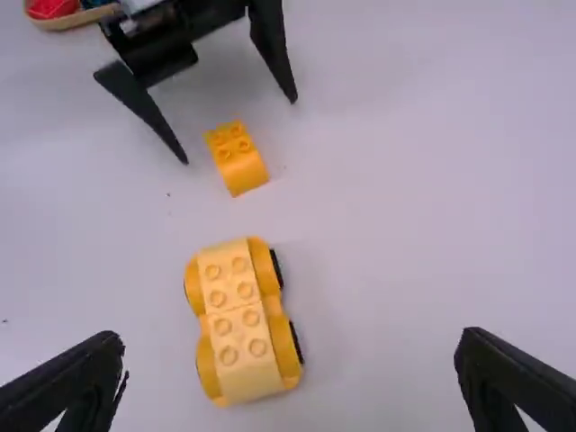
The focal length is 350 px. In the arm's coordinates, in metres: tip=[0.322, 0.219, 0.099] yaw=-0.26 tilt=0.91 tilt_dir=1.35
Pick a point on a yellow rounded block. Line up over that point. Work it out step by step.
Yellow rounded block: pixel (240, 166)
Where the gripper would land: (303, 372)
Gap right in the image ≈ -0.044 m
Gap up in the image ≈ 0.141 m
Image right, in the arm's axes = (cos(yaw), sin(yaw)) = (cos(-0.26), sin(-0.26)) = (0.966, -0.257)
Image up, in the arm's axes = (-sin(yaw), cos(yaw)) = (0.257, 0.966)
Move = gap right × image right + gap up × image up = -0.044 × (0.966, -0.257) + 0.141 × (0.257, 0.966) = (-0.006, 0.148) m
Target = tip + move = (0.322, 0.219) + (-0.006, 0.148) = (0.316, 0.367) m
Length of the move = √((-0.006)² + 0.148²) = 0.148 m
Lined up before moving (within 0.02 m)? 0.148 ≥ 0.02, so no
